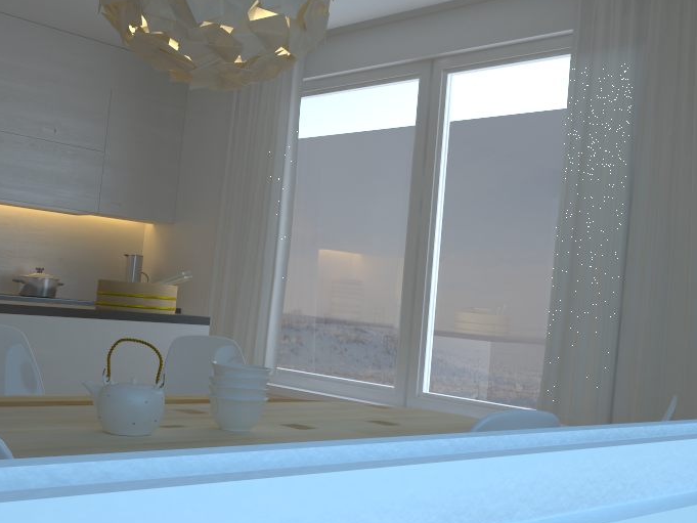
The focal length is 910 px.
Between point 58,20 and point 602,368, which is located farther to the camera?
point 58,20

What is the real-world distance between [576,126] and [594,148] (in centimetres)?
18

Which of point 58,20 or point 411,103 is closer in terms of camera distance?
point 411,103

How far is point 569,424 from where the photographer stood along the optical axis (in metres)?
3.94

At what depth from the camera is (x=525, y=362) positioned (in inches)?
173

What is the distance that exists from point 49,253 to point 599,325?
4.02 m

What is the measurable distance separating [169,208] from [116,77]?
3.23ft

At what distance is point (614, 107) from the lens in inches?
157

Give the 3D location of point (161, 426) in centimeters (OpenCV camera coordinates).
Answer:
(-45, 40, 221)

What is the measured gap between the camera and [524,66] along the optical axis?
4577mm

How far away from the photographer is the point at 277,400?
9.83ft

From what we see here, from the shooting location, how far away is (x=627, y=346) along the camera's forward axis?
3.83 metres

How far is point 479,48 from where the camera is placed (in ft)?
15.5

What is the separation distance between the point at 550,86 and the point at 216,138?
267cm

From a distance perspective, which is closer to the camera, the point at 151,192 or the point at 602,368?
the point at 602,368

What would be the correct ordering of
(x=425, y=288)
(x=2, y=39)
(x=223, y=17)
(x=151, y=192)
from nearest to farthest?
(x=223, y=17) < (x=425, y=288) < (x=2, y=39) < (x=151, y=192)

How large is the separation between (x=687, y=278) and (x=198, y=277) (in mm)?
3566

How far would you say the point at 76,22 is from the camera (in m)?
5.74

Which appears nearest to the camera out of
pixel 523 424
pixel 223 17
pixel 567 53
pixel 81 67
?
pixel 523 424

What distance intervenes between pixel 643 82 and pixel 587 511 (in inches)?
149

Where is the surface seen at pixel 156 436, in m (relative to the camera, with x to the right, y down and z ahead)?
(-0.43, 0.39, 2.04)

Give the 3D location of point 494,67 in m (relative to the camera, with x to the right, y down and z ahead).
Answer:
(0.77, -1.02, 4.71)

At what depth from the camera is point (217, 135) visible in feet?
20.7
